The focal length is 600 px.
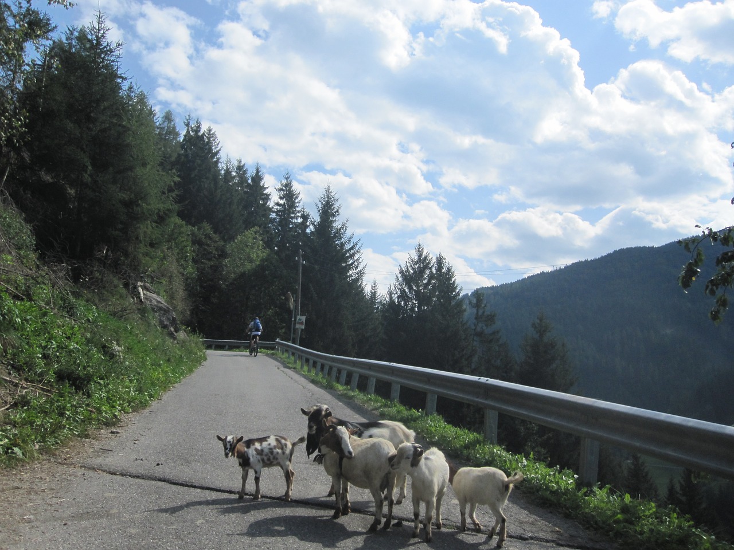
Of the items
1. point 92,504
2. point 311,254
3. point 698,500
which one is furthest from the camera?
point 311,254

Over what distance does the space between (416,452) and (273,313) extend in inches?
2200

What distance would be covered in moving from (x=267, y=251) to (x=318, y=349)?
14.4m

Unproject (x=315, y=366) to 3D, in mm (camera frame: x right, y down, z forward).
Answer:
(-2350, 4168, 26984)

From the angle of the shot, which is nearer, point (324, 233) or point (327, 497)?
point (327, 497)

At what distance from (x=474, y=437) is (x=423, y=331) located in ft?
178

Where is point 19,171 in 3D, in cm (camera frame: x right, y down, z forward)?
(-934, -279, 1603)

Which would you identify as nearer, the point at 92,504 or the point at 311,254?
the point at 92,504

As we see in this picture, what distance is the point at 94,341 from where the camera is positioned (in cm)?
1111

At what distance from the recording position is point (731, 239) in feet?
18.4

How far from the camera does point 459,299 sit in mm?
62938

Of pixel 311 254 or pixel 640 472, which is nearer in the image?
pixel 640 472

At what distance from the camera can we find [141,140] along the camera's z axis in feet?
59.9

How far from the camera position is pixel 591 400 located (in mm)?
5348

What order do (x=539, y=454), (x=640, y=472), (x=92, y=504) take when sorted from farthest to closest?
(x=539, y=454)
(x=640, y=472)
(x=92, y=504)

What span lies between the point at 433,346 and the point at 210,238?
2460 cm

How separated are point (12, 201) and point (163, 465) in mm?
11182

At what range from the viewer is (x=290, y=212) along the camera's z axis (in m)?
78.9

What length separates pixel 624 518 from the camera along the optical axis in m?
4.53

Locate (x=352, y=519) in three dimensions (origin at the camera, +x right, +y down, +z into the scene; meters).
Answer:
(-0.11, 1.81, 4.42)

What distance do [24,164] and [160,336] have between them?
6705mm

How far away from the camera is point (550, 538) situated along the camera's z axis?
14.1ft

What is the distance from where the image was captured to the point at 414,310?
211ft
